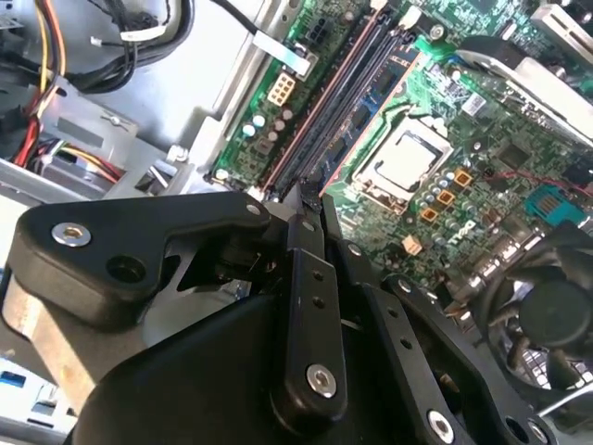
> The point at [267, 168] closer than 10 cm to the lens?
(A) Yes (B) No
(B) No
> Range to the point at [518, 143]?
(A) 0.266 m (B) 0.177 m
(A) 0.266 m
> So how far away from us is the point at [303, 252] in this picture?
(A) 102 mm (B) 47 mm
(A) 102 mm
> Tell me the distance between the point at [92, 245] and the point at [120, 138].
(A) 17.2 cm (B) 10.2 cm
(A) 17.2 cm
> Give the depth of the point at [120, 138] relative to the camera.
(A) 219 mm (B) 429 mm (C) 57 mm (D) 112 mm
(A) 219 mm
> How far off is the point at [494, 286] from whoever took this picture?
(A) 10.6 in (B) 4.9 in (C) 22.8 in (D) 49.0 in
(A) 10.6 in
